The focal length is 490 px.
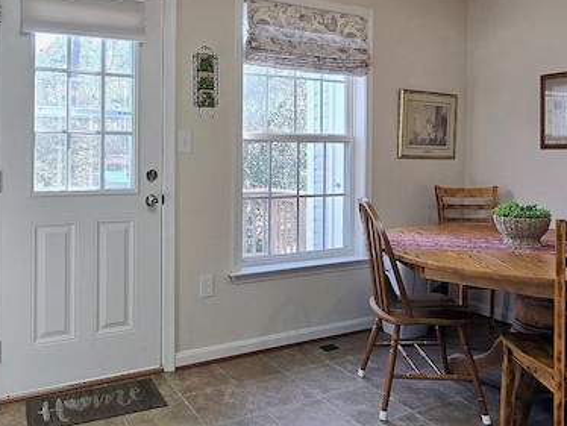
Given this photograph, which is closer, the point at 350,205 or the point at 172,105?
the point at 172,105

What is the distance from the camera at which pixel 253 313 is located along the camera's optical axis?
118 inches

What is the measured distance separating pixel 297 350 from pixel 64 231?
155cm

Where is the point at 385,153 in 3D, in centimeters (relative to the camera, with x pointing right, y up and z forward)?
(69, 42, 347)

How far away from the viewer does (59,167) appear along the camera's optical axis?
2313 mm

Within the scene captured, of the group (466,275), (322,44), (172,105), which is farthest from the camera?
(322,44)

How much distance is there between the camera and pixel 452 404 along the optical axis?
2532mm

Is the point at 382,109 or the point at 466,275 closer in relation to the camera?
the point at 466,275

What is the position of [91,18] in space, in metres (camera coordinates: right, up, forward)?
(-0.94, 0.95, 2.25)

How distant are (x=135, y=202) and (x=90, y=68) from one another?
2.36 ft

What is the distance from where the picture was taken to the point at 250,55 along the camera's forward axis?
2.81 m

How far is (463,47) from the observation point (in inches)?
150

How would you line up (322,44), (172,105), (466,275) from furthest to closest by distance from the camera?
(322,44) > (172,105) > (466,275)

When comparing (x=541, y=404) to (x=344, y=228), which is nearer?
(x=541, y=404)

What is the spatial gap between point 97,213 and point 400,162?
212cm

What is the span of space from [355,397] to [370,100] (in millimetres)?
1844

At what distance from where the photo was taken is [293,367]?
9.36 feet

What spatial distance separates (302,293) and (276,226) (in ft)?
1.46

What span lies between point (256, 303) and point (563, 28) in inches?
104

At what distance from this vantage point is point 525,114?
3543mm

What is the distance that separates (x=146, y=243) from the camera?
2.59 m

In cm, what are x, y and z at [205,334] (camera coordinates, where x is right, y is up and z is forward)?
(-45, -68, 285)

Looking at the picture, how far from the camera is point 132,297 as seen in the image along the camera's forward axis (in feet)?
8.48
